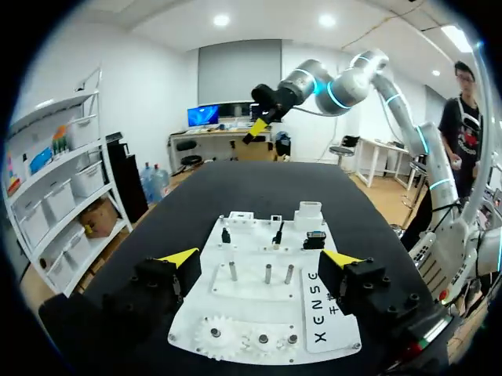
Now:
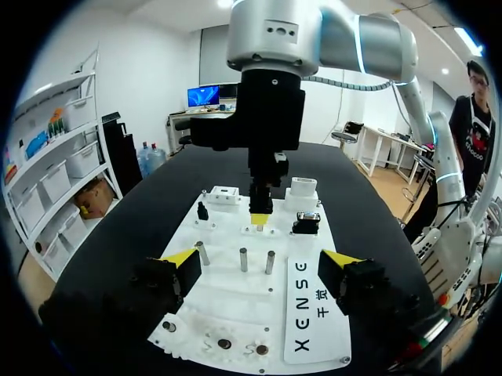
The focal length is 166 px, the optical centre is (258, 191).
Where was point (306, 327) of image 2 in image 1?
[322, 323]
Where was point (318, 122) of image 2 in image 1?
[315, 137]
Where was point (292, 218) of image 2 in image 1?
[302, 237]
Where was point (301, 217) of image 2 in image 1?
[310, 235]
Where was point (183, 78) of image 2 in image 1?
[182, 98]
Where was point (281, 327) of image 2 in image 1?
[302, 324]
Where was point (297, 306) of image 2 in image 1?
[313, 307]
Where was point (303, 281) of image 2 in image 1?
[316, 287]
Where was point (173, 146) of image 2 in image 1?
[174, 166]
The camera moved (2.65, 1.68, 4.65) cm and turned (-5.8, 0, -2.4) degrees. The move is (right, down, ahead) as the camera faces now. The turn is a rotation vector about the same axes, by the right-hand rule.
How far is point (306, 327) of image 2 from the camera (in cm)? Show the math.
Same point in image 1: (322, 323)
Lens distortion: too large to triangulate
Depth by eye ≈ 12.3 cm
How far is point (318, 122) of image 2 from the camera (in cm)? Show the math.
Same point in image 1: (315, 137)
Lens distortion: too large to triangulate
Depth by eye ≈ 249.6 cm
